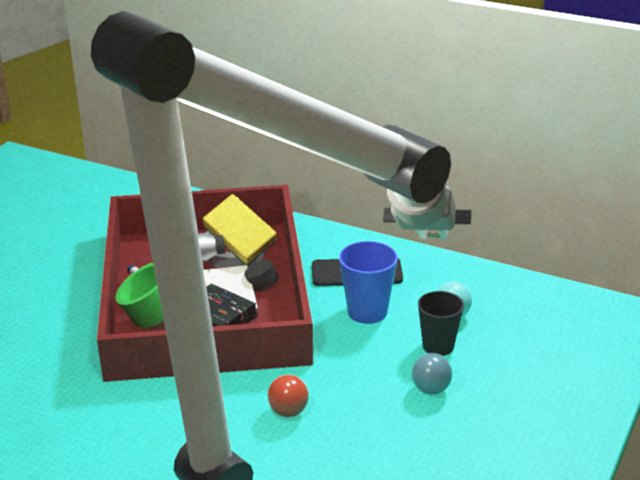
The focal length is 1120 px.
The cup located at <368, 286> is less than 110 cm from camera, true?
No.
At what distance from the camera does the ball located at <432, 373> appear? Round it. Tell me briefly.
Roughly 152 cm from the viewpoint.
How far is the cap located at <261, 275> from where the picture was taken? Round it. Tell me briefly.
174 cm or so.
